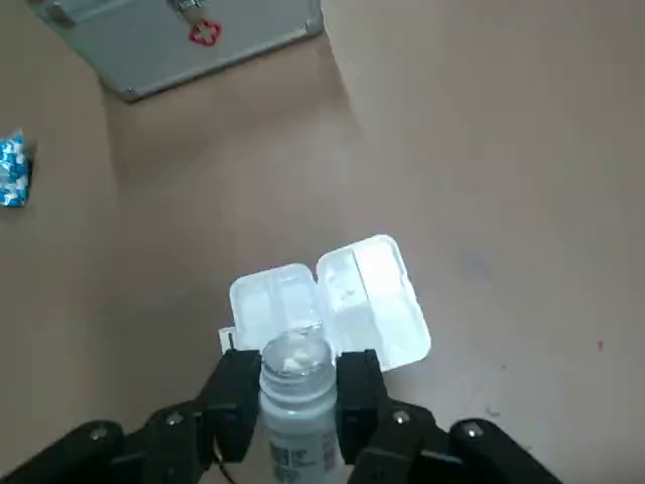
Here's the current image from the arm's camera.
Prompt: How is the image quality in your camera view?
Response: The picture is a bit soft and grainy, with bright glare on the white plastic.

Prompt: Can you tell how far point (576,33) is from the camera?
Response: 397 mm, roughly.

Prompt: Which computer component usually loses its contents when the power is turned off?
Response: RAM

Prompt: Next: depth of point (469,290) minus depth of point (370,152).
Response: -52 mm, approximately.

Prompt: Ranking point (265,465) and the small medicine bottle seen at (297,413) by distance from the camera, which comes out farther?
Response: Point (265,465) is further away.

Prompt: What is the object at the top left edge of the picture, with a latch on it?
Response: A silver-grey hard case

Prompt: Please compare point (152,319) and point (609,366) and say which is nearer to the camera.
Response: Point (609,366), I think.

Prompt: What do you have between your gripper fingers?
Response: A white plastic bottle

